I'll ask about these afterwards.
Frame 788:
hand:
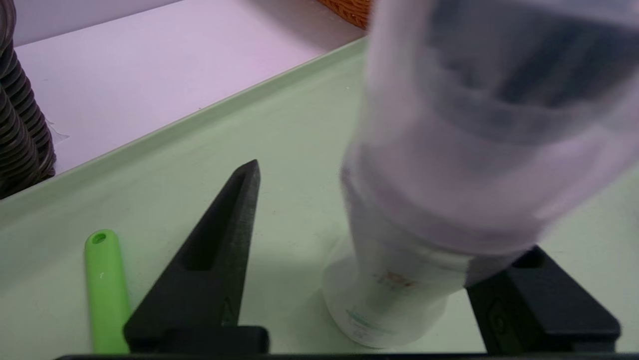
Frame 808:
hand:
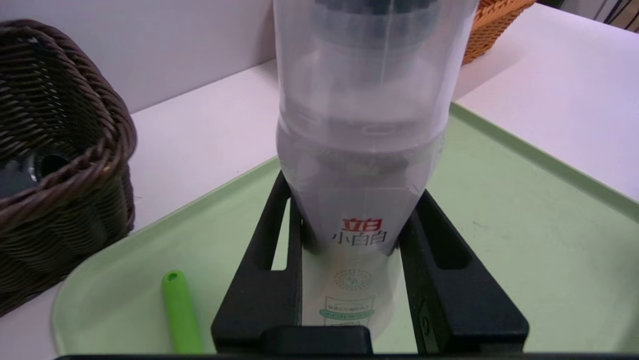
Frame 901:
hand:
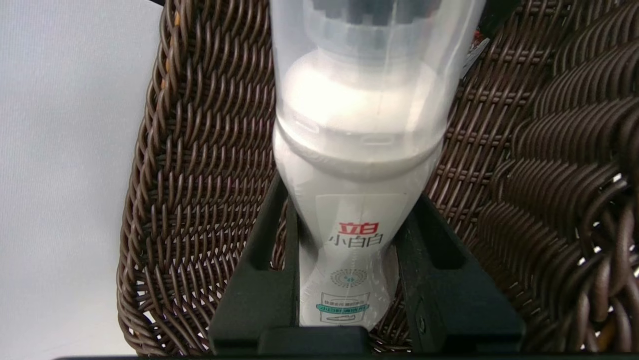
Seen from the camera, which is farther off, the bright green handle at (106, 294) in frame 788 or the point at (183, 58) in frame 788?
the point at (183, 58) in frame 788
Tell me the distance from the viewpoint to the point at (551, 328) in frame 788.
6.5 centimetres
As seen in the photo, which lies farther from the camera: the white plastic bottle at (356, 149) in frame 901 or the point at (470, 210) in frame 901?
the point at (470, 210) in frame 901
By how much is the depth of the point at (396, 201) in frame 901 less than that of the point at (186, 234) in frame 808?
13.0 centimetres
